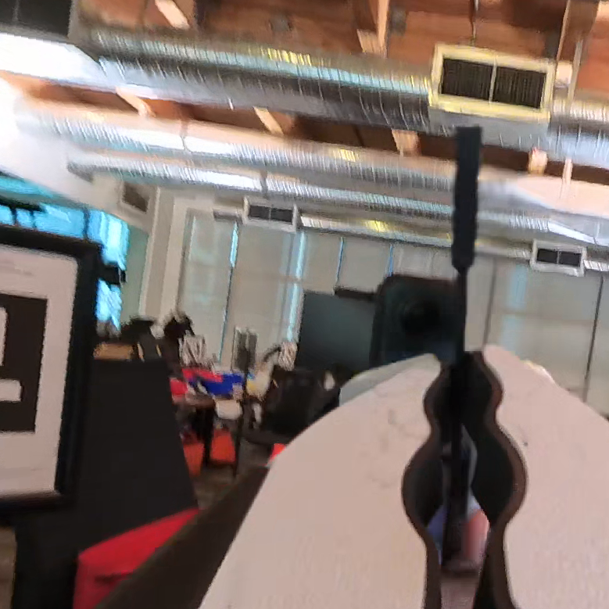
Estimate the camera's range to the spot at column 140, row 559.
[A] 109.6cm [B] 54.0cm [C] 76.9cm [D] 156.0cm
A

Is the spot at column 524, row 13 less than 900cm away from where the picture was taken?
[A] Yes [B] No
A

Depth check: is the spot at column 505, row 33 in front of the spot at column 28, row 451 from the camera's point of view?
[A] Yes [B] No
B

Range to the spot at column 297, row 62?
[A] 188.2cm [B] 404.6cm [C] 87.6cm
B

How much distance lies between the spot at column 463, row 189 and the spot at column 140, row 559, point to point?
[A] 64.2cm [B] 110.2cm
B

